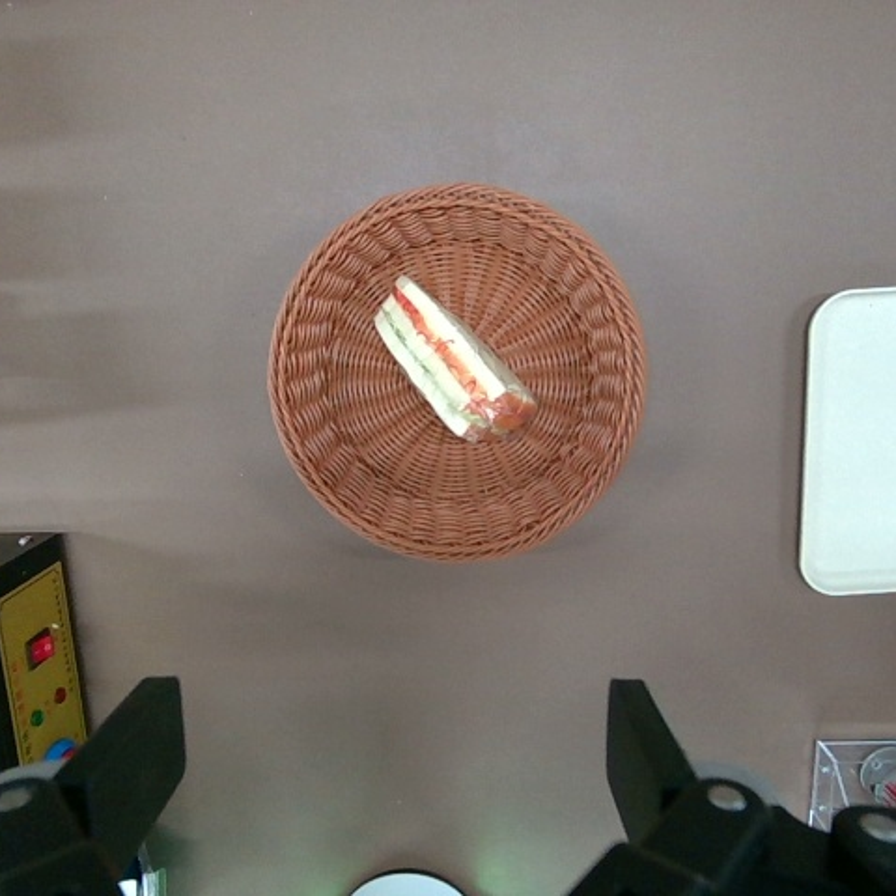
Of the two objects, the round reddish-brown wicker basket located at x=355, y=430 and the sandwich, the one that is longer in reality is the round reddish-brown wicker basket.
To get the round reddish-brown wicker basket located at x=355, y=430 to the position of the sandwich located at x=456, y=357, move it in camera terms 3.4in to the right, 1.9in up and 4.2in back.
